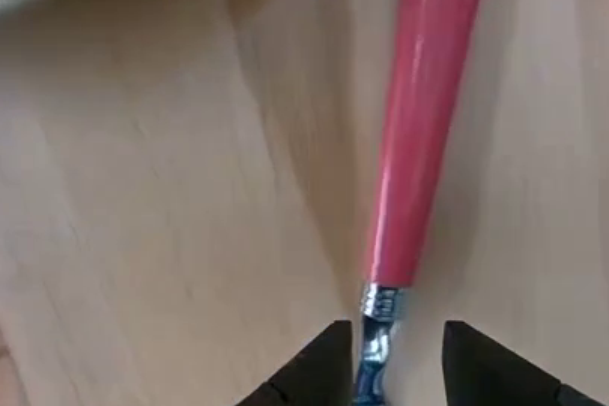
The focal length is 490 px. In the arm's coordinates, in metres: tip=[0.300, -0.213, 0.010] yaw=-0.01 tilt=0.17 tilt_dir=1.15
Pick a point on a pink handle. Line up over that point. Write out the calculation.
Pink handle: pixel (436, 11)
Spot straight below the gripper: (396, 323)
Offset right in the picture: about 0.007 m
Offset up in the picture: about 0.074 m
Picture right, in the arm's axes = (cos(yaw), sin(yaw)) = (cos(-0.01), sin(-0.01)) = (1.000, -0.010)
Picture up, in the arm's axes = (-sin(yaw), cos(yaw)) = (0.010, 1.000)
Move = offset right * picture right + offset up * picture up = 0.007 * (1.000, -0.010) + 0.074 * (0.010, 1.000) = (0.008, 0.074) m
Target = tip + move = (0.300, -0.213) + (0.008, 0.074) = (0.308, -0.139) m
Length of the move = sqrt(0.008^2 + 0.074^2) = 0.074 m
Lined up before the move (within 0.02 m)? 0.074 >= 0.02, so no
